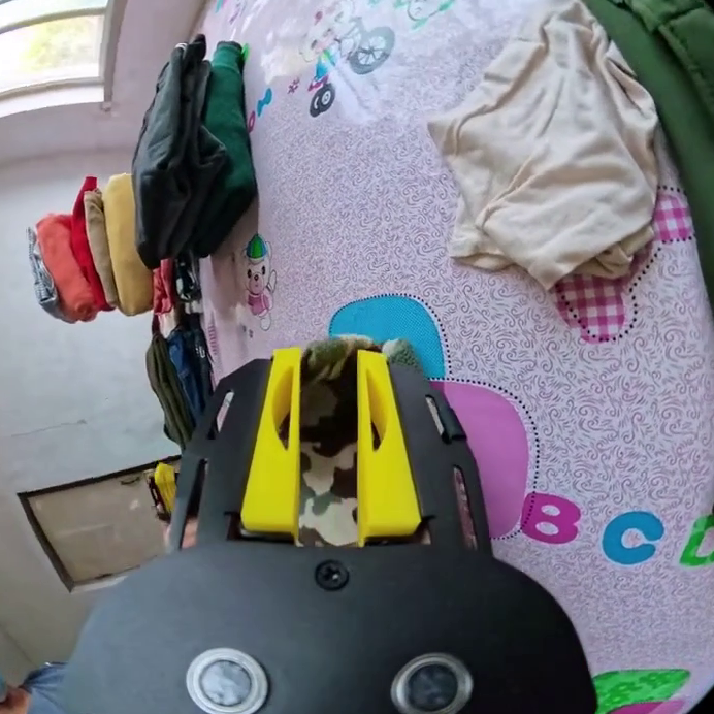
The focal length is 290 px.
Depth reading at the spot at pixel (500, 255)? (Unit: m) Leave out the unit. 0.18
In the actual world, the spot at pixel (484, 432) is how far from the spot at pixel (500, 255)? (Unit: m) Leave out the unit. 0.13
The spot at pixel (484, 432) is how far from the camera? (Unit: m) Leave out the unit. 0.21
How far into the scene is the spot at pixel (488, 226), counting from the camera? (Unit: m) Leave out the unit. 0.17
How long would a straight line from the spot at pixel (579, 305) to the spot at pixel (221, 145) be? (Unit: m) Leave out the unit. 0.50
The spot at pixel (579, 305) is how far from the camera? (Unit: m) Leave out the unit. 0.15
Determine whether the spot at pixel (411, 504) is located at a distance greater than 0.1m from the camera. No
